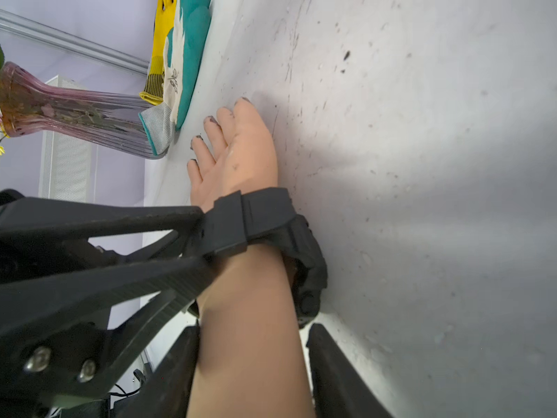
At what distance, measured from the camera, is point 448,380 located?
8.6 cm

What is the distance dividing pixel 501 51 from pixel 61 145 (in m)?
0.653

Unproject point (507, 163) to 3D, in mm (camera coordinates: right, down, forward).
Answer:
(65, -12, 76)

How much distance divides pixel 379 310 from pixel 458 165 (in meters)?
0.059

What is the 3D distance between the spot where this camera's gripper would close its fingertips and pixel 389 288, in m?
0.058

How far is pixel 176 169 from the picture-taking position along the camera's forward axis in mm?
363

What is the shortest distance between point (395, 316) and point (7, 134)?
492 mm

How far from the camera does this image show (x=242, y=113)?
0.468 feet

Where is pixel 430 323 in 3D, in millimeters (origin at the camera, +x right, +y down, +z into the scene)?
(53, 38, 90)

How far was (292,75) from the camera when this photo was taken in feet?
0.484

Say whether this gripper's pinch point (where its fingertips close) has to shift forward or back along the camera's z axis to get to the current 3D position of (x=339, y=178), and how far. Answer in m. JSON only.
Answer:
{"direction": "forward", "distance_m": 0.023}

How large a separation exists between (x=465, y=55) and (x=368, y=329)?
100 millimetres

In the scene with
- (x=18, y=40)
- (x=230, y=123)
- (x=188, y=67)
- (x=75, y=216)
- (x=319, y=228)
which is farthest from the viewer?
(x=18, y=40)

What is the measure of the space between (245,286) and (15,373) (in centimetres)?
7.8

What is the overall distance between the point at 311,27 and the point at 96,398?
0.201 meters

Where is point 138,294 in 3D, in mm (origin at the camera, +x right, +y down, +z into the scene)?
(-49, 28, 77)

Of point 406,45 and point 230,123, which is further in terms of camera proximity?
point 230,123

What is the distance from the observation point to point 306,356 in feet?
0.421

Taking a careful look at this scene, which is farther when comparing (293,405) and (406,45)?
(406,45)

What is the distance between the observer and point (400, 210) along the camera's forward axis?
98 millimetres

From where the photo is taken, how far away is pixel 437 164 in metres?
0.088

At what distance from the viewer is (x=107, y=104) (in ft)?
1.154

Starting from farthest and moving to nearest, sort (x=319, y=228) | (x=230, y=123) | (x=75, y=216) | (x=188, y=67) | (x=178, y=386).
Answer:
(x=188, y=67) → (x=230, y=123) → (x=319, y=228) → (x=75, y=216) → (x=178, y=386)

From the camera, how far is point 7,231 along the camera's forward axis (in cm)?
8.0

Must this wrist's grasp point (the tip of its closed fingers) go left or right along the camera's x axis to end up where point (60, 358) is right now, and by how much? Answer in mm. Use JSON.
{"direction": "left", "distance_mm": 70}

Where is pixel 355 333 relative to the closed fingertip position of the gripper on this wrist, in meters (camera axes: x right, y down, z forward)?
(0.045, 0.004, 0.016)

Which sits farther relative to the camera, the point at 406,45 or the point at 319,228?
the point at 319,228
